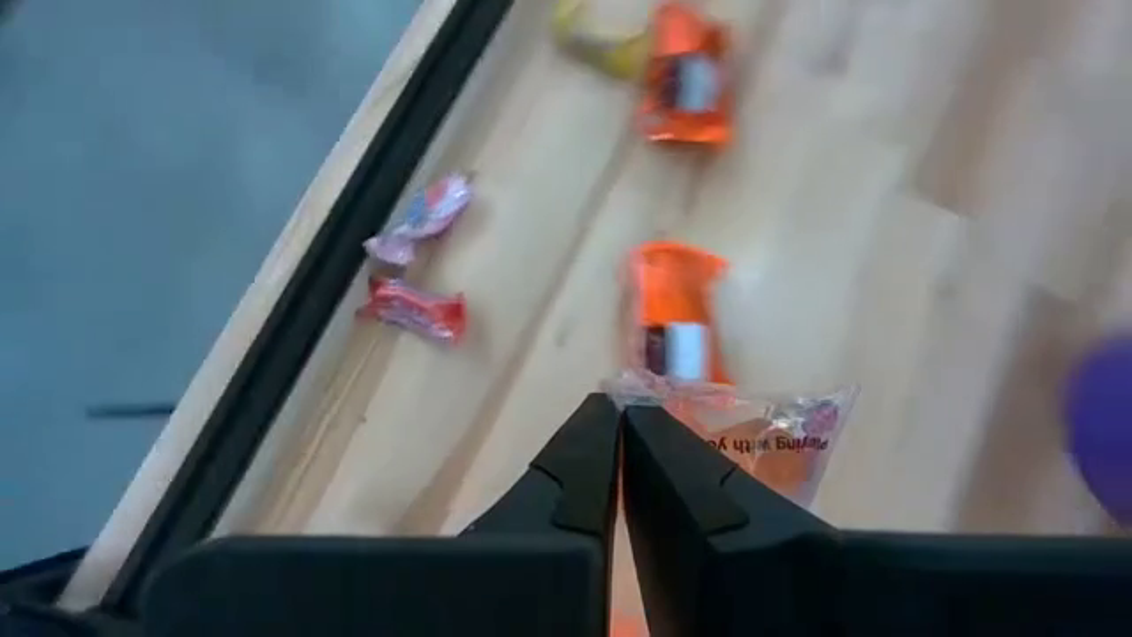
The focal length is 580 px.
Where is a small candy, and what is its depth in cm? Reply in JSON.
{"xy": [430, 315], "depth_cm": 27.4}
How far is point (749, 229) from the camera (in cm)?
30.1
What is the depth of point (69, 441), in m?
1.083
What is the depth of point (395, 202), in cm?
29.2
